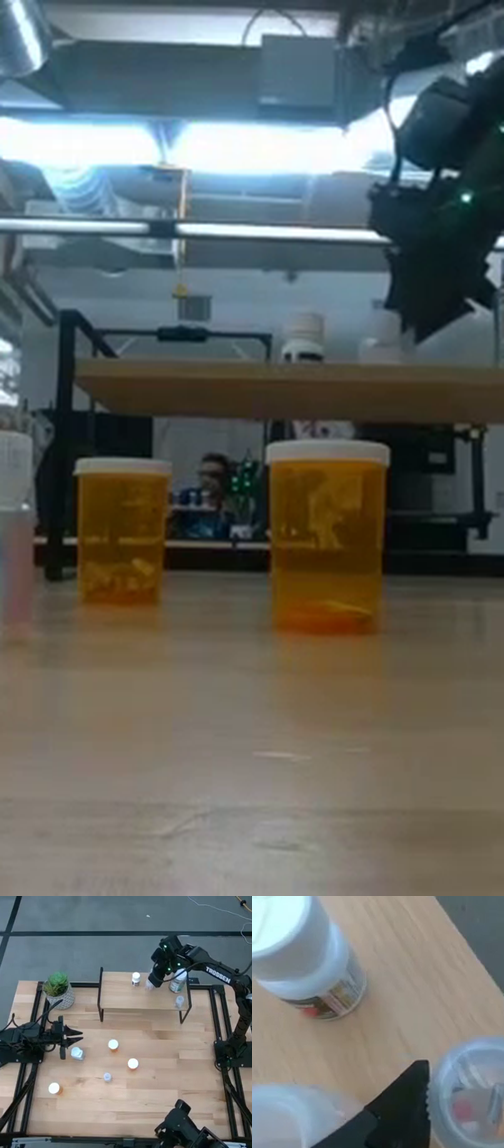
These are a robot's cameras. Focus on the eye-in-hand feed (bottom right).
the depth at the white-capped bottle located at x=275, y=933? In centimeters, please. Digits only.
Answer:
11.0
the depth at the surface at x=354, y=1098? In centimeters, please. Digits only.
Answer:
14.6
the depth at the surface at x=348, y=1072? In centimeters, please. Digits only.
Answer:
15.0
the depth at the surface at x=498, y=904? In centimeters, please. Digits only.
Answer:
98.3
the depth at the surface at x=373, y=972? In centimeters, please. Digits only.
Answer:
16.2
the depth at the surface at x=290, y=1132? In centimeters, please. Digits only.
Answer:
9.2
